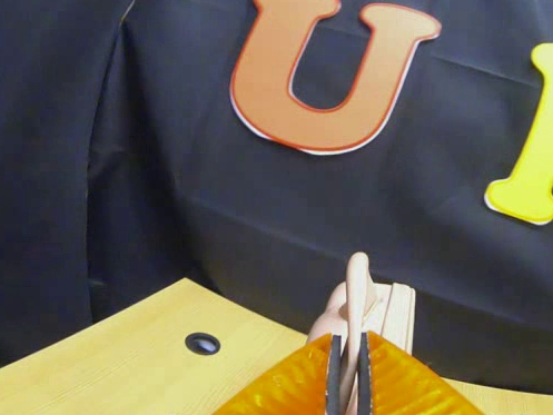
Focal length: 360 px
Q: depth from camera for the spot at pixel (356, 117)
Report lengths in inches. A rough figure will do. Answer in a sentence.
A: In this image, the depth of the spot at pixel (356, 117) is roughly 19 inches.
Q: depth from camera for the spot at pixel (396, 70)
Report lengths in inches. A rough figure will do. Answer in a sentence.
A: In this image, the depth of the spot at pixel (396, 70) is roughly 17 inches.
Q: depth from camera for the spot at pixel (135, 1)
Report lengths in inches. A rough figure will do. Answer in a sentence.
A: In this image, the depth of the spot at pixel (135, 1) is roughly 21 inches.
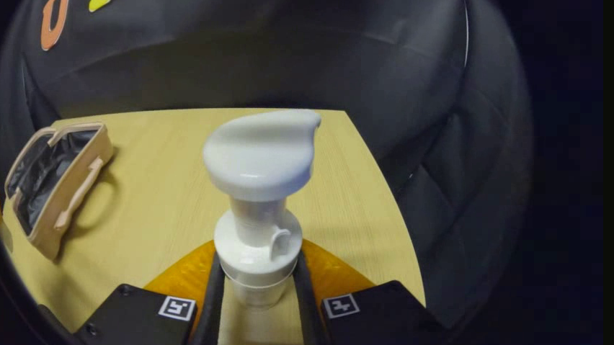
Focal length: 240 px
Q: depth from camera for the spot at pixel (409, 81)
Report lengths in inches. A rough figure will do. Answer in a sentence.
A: In this image, the depth of the spot at pixel (409, 81) is roughly 19 inches.
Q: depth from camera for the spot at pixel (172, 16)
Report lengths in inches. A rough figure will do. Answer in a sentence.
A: In this image, the depth of the spot at pixel (172, 16) is roughly 11 inches.
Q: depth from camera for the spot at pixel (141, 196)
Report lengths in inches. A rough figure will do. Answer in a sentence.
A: In this image, the depth of the spot at pixel (141, 196) is roughly 11 inches.
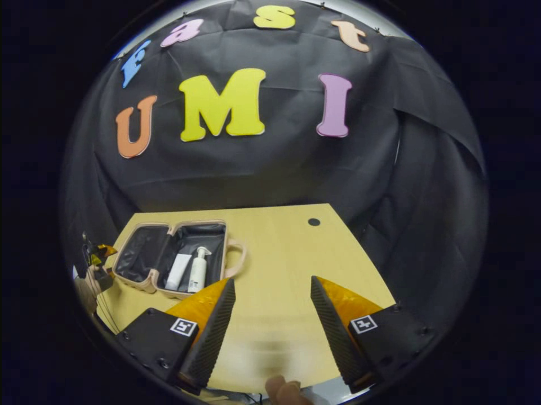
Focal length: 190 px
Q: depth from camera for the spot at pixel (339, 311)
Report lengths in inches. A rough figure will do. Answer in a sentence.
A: In this image, the depth of the spot at pixel (339, 311) is roughly 3 inches.
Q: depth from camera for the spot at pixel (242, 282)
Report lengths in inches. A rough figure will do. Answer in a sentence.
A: In this image, the depth of the spot at pixel (242, 282) is roughly 18 inches.
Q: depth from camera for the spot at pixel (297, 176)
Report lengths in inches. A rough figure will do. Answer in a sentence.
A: In this image, the depth of the spot at pixel (297, 176) is roughly 30 inches.
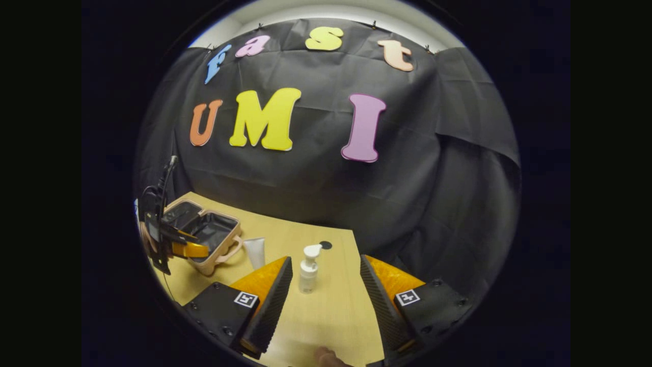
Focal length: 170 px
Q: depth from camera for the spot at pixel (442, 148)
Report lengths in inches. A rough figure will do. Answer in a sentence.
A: In this image, the depth of the spot at pixel (442, 148) is roughly 27 inches.
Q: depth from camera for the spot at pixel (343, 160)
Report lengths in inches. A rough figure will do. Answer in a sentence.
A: In this image, the depth of the spot at pixel (343, 160) is roughly 26 inches.
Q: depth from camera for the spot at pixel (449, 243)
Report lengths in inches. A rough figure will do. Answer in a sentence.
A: In this image, the depth of the spot at pixel (449, 243) is roughly 23 inches.
